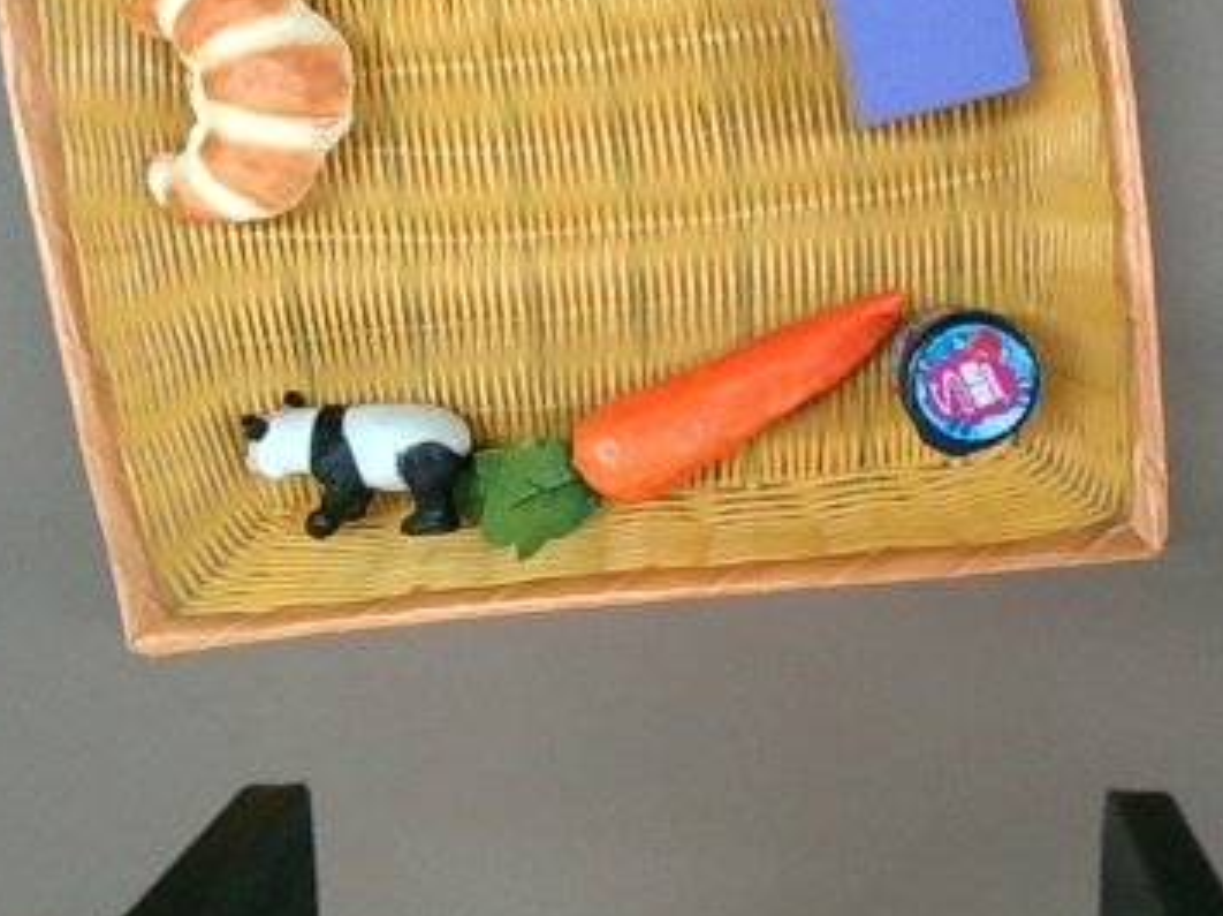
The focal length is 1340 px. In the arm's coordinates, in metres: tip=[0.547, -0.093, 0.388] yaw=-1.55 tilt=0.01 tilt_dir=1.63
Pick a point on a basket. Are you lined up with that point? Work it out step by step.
Basket: at (599, 174)
Going straight down, the gripper lands at: (775, 435)
Gap right in the image ~ -0.069 m
Gap up in the image ~ 0.106 m
Image right, in the arm's axes = (cos(yaw), sin(yaw)) = (cos(-1.55), sin(-1.55)) = (0.021, -1.000)
Image up, in the arm's axes = (-sin(yaw), cos(yaw)) = (1.000, 0.021)
Move = gap right * image right + gap up * image up = -0.069 * (0.021, -1.000) + 0.106 * (1.000, 0.021) = (0.105, 0.071) m
Goal = tip + move = (0.547, -0.093) + (0.105, 0.071) = (0.652, -0.022) m
Distance to move = sqrt(0.105**2 + 0.071**2) = 0.127 m
Lined up (within 0.02 m)? 0.127 >= 0.02, so no
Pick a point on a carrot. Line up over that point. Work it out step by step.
Carrot: at (685, 419)
Going straight down, the gripper lands at: (775, 435)
Gap right in the image ~ -0.034 m
Gap up in the image ~ 0.011 m
Image right, in the arm's axes = (cos(yaw), sin(yaw)) = (cos(-1.55), sin(-1.55)) = (0.021, -1.000)
Image up, in the arm's axes = (-sin(yaw), cos(yaw)) = (1.000, 0.021)
Move = gap right * image right + gap up * image up = -0.034 * (0.021, -1.000) + 0.011 * (1.000, 0.021) = (0.010, 0.034) m
Goal = tip + move = (0.547, -0.093) + (0.010, 0.034) = (0.557, -0.059) m
Distance to move = sqrt(0.010**2 + 0.034**2) = 0.035 m
Lined up before moving (within 0.02 m)? 0.035 >= 0.02, so no
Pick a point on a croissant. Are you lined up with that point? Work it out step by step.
Croissant: at (271, 63)
Going straight down, the gripper lands at: (775, 435)
Gap right in the image ~ -0.180 m
Gap up in the image ~ 0.146 m
Image right, in the arm's axes = (cos(yaw), sin(yaw)) = (cos(-1.55), sin(-1.55)) = (0.021, -1.000)
Image up, in the arm's axes = (-sin(yaw), cos(yaw)) = (1.000, 0.021)
Move = gap right * image right + gap up * image up = -0.180 * (0.021, -1.000) + 0.146 * (1.000, 0.021) = (0.142, 0.183) m
Goal = tip + move = (0.547, -0.093) + (0.142, 0.183) = (0.689, 0.090) m
Distance to move = sqrt(0.142**2 + 0.183**2) = 0.232 m
Lined up (within 0.02 m)? 0.232 >= 0.02, so no
